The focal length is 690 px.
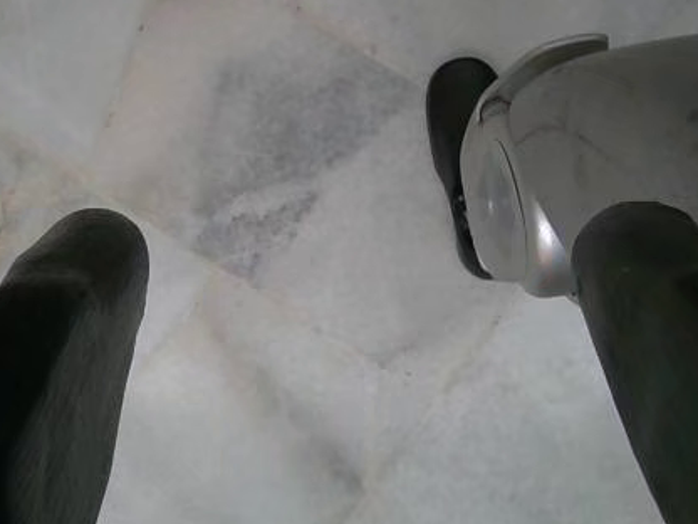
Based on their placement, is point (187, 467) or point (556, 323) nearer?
point (556, 323)

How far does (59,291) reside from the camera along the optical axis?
74 mm

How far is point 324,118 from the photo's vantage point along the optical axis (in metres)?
0.591

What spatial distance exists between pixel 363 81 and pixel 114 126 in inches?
9.15

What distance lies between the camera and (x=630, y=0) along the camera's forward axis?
1.784 ft

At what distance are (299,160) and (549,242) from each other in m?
0.406

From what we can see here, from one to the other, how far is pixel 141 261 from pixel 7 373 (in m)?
0.039

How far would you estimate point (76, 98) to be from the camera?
61.1 cm

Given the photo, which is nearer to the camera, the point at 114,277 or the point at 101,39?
the point at 114,277

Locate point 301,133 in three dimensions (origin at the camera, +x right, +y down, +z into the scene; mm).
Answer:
(-42, -113, 597)

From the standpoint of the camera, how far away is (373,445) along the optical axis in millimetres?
668

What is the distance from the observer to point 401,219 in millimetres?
608

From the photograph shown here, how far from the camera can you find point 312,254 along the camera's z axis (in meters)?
0.625

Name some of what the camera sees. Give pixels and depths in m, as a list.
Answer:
- marble floor (193, 5): 0.577 m

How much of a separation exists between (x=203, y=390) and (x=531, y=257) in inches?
19.76

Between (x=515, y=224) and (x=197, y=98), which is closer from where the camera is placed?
(x=515, y=224)

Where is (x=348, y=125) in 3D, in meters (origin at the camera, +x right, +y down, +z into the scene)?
(-0.001, -0.119, 0.590)

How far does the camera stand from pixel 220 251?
2.083ft
